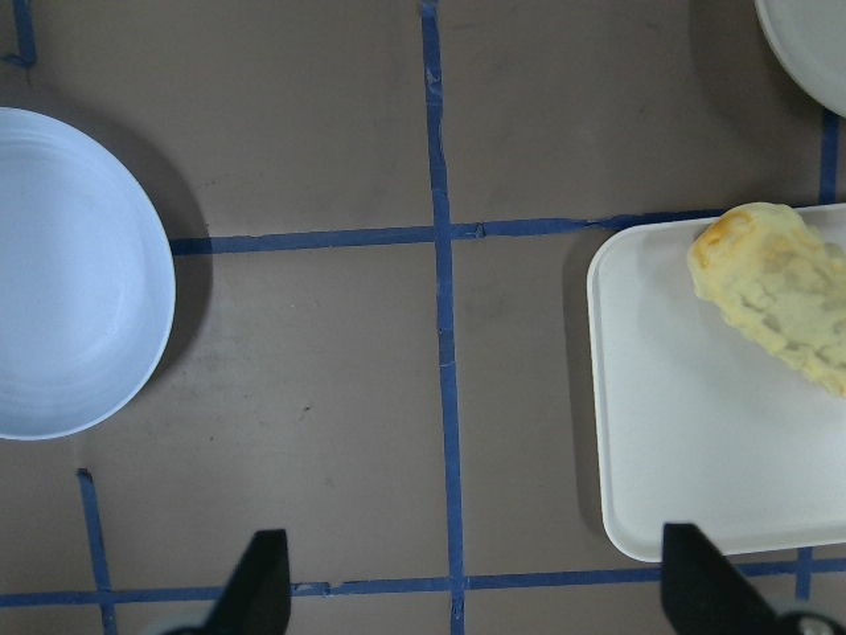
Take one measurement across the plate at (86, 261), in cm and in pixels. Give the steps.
True size ~ 17.8 cm
Edges: (87, 136), (87, 426)
Size in pixels = 426 - 136 = 290 px
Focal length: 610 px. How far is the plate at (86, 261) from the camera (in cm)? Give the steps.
Distance from the camera = focal length * true size / size in pixels = 610 * 17.8 / 290 = 37.4 cm
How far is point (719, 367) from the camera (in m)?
0.39
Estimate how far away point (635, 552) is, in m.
0.41
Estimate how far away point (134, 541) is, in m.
0.42
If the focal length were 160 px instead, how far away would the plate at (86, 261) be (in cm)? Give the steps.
Distance from the camera = focal length * true size / size in pixels = 160 * 17.8 / 290 = 9.8 cm
